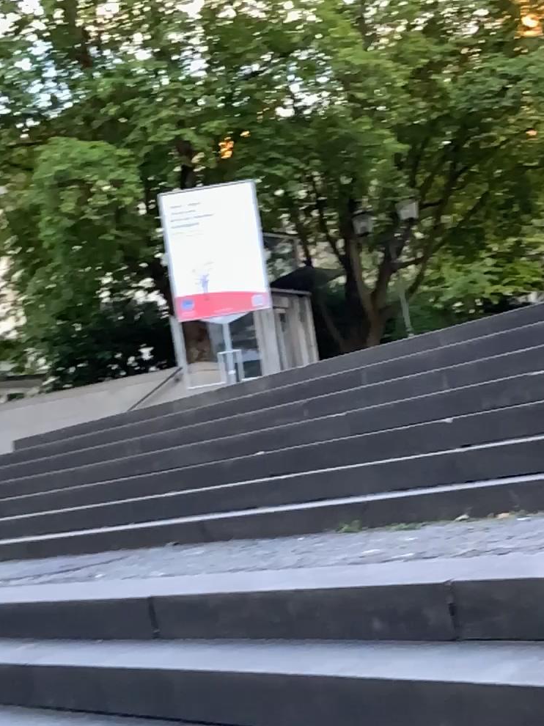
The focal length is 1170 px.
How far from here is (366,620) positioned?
2920 millimetres

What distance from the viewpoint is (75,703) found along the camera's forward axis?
3.48m

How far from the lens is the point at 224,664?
10.0 ft

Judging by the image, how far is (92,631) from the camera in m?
3.92

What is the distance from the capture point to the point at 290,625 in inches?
124
